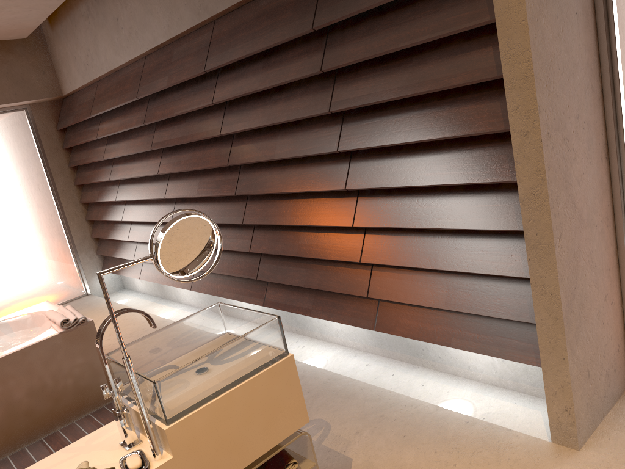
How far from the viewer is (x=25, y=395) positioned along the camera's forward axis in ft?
9.29

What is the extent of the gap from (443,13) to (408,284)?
47.6 inches

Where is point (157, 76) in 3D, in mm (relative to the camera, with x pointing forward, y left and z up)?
(3753, 1077, 1094)

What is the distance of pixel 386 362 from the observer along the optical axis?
3024 millimetres

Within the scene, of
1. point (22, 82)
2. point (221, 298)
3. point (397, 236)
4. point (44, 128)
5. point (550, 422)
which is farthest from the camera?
point (44, 128)

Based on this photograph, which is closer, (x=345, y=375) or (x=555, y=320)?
(x=555, y=320)

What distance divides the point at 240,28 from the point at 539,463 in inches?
99.8

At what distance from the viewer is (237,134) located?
11.0 feet

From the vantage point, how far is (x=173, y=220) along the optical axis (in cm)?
130

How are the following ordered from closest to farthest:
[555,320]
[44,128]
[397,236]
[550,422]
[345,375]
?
[555,320], [550,422], [397,236], [345,375], [44,128]

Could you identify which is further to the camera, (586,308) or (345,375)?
(345,375)

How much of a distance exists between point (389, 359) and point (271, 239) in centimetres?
100

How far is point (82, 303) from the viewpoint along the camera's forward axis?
17.9ft

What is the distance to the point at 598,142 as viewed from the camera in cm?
197

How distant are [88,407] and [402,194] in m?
2.11

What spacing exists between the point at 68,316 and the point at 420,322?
195cm

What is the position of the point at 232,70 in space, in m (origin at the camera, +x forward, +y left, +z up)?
(3.16, 0.47, 0.96)

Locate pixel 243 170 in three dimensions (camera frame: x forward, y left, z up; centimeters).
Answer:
(338, 43, 40)

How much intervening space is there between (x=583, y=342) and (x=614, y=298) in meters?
0.30

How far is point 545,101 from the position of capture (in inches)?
66.8

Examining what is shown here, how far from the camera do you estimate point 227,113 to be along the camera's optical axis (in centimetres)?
329

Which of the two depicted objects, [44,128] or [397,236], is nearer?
[397,236]

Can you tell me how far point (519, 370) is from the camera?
2442 mm
